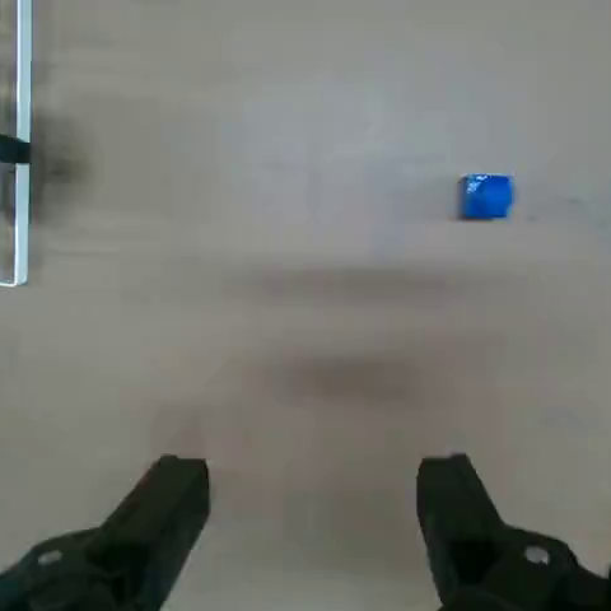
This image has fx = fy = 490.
1. Would you mind estimating how wide the blue cube near [486, 194] is? No need to be exact.
40 millimeters
2. How much distance separates the camera from the blue cube near [486, 194]? No need to be exact.
360 millimeters
